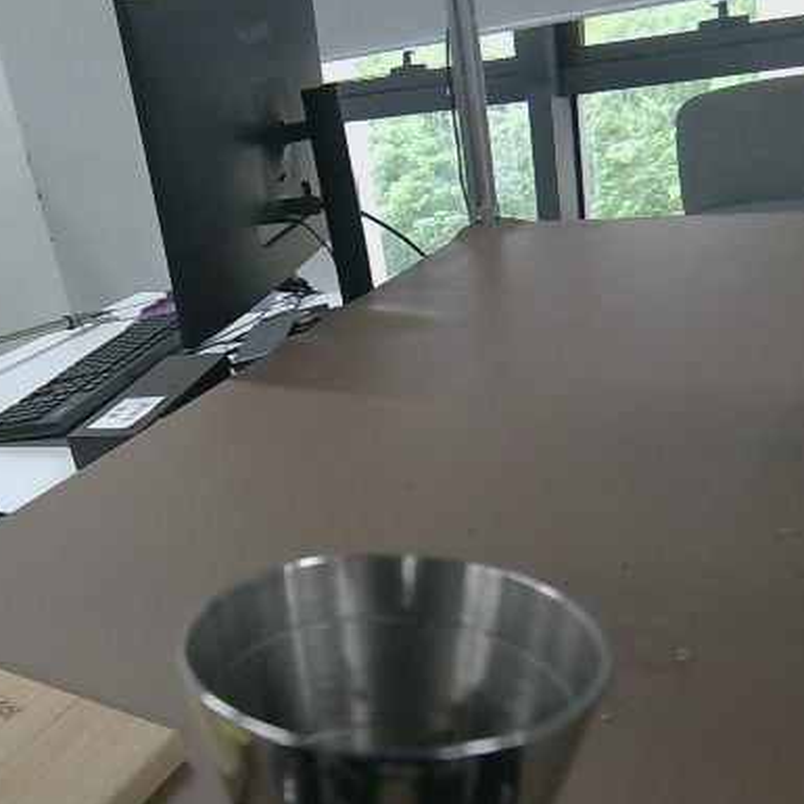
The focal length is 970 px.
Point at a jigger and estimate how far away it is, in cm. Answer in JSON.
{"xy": [395, 704], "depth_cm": 12.4}
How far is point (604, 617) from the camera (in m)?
0.488
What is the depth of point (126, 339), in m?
1.421
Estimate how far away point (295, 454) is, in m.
0.741
